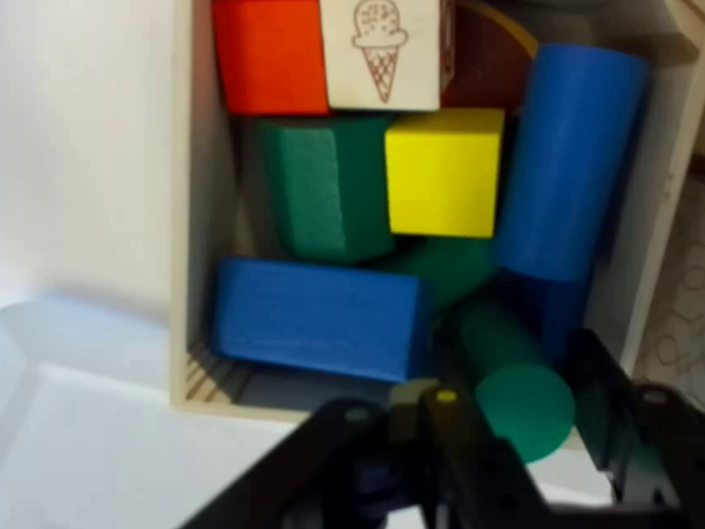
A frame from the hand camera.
How long is the blue block @ column 313, row 317, measured along its longest visible side? Round it. Spell it out. Six centimetres
narrower than 1 centimetre, the blue block @ column 313, row 317? No
Planning a pinch grasp on the yellow block @ column 442, row 144: how wide is it? Round it. Spell it out. Three centimetres
